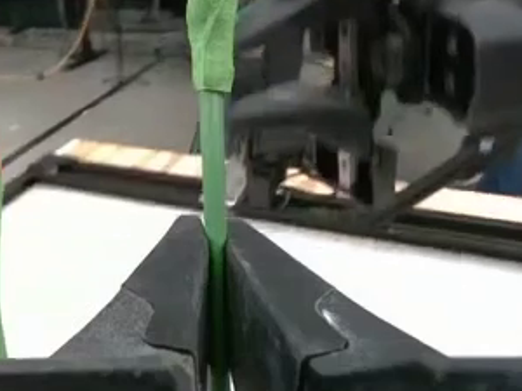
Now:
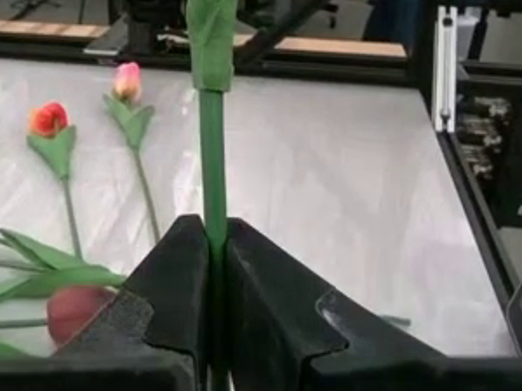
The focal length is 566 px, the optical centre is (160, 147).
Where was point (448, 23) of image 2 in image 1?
out of view
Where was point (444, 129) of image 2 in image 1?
out of view
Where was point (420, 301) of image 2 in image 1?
out of view
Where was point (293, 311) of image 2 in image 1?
on the gripper
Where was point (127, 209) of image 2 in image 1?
out of view
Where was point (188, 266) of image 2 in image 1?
on the gripper
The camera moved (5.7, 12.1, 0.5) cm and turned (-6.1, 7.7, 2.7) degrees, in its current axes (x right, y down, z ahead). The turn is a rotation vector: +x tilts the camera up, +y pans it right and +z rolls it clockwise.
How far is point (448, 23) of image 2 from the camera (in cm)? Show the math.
Same point in image 1: out of view, so can't triangulate
Depth ≈ 64.4 cm
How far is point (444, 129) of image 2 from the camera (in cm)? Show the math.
Same point in image 1: out of view, so can't triangulate
Depth ≈ 60.4 cm
